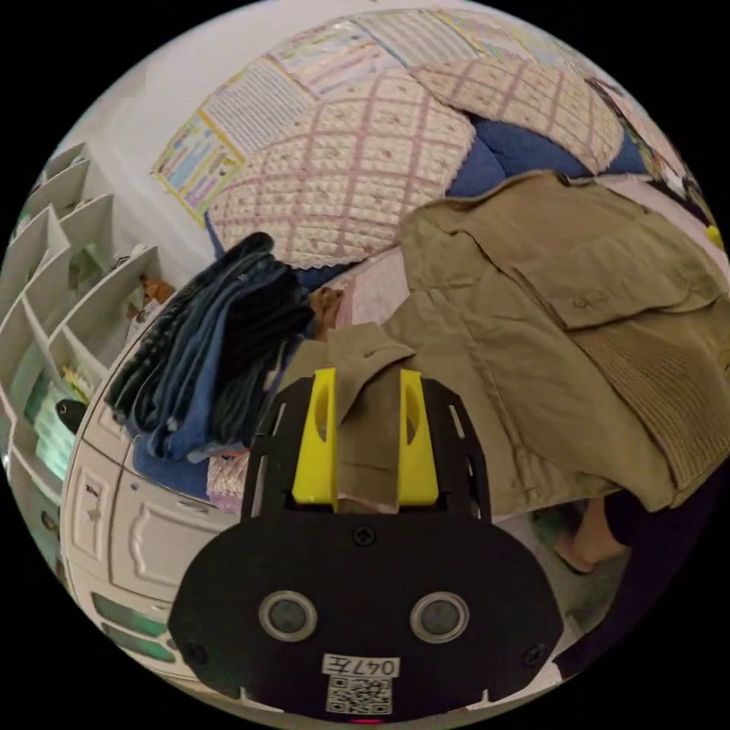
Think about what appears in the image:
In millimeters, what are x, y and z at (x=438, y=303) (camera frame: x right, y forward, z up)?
(185, 541, 183)

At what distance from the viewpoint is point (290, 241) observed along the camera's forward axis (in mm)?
1073

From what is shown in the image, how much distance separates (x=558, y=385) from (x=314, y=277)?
48.98 inches

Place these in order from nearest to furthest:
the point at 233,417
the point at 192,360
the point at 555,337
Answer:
the point at 555,337
the point at 192,360
the point at 233,417

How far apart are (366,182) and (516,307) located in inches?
39.81

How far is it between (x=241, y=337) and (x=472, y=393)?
1.907 feet

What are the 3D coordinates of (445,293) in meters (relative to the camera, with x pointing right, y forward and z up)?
(0.221, 0.580, 0.228)

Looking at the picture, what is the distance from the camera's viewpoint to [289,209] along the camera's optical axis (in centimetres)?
99.6

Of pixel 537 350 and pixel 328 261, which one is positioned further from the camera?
pixel 328 261

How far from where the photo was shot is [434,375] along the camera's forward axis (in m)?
0.449

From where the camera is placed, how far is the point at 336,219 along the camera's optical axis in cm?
98.1

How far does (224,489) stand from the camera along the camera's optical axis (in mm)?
713

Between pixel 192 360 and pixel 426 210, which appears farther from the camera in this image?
pixel 426 210

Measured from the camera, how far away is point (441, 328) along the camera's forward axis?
494mm

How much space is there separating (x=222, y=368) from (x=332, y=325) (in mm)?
501

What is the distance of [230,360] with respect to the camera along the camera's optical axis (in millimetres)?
475

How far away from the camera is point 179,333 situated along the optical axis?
38.4 cm

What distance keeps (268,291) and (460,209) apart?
0.998 metres

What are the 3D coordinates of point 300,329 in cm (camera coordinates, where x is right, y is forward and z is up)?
(-24.1, 72.7, 15.0)

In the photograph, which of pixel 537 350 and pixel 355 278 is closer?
pixel 537 350

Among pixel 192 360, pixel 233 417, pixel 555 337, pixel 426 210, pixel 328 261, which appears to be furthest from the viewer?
pixel 328 261

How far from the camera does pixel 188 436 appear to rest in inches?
12.70

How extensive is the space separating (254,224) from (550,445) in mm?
1696
